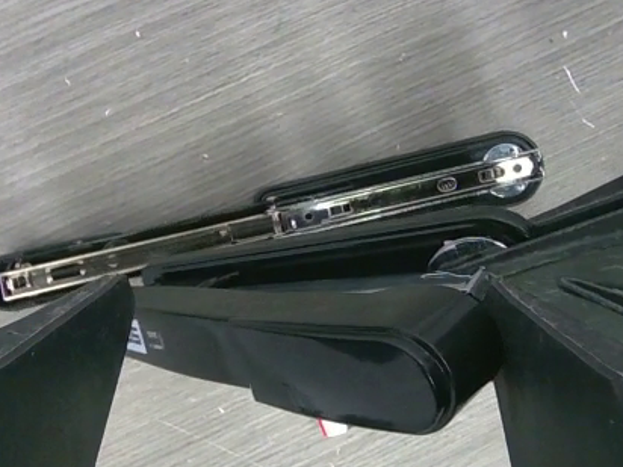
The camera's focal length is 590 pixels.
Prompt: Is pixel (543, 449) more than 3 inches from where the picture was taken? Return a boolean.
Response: true

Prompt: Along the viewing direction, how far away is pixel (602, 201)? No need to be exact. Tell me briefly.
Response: Maybe 7 inches.

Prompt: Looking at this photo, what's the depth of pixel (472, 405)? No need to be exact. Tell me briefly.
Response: Depth: 13 inches.

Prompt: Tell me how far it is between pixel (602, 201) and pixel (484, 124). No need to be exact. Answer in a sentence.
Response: My estimate is 7 inches.

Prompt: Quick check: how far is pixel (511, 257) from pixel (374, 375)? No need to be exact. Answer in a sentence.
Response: My estimate is 2 inches.

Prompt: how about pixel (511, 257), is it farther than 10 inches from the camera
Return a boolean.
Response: false

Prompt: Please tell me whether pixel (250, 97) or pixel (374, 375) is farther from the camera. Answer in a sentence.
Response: My answer is pixel (250, 97).

